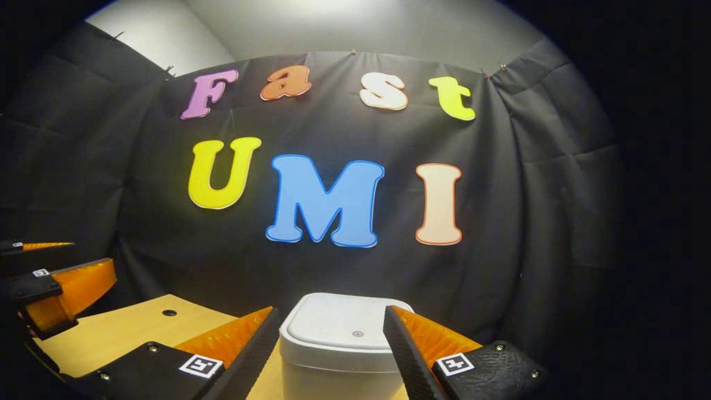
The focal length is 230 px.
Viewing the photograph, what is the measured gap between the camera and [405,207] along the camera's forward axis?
67.0cm

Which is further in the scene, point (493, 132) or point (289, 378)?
point (493, 132)

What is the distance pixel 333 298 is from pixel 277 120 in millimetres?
659

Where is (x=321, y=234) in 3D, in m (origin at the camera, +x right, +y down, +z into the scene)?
(-0.098, 0.116, 0.633)

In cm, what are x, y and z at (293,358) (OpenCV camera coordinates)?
(-7.3, 22.6, 20.1)

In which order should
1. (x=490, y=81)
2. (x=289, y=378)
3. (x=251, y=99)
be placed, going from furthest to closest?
(x=490, y=81) → (x=251, y=99) → (x=289, y=378)

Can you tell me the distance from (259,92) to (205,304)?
3.056 ft

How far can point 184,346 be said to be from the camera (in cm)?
5.6

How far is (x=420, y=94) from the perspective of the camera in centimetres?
76.9

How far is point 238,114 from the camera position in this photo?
2.226 ft

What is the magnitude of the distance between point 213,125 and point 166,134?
10.43 inches

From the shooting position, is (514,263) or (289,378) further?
(514,263)

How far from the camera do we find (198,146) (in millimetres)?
638

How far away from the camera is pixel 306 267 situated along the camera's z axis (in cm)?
61.9

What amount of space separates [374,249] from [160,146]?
3.212 feet

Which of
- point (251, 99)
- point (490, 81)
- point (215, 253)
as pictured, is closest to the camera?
point (215, 253)

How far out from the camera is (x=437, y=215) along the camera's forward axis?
66.8 centimetres

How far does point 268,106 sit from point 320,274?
2.251ft

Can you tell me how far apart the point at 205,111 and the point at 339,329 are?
932 millimetres

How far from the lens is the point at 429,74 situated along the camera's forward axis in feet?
2.651

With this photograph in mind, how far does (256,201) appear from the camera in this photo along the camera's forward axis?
63.5 cm

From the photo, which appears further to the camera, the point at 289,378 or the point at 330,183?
the point at 330,183

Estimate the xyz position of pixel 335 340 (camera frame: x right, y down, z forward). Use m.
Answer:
(-0.021, 0.196, 0.217)
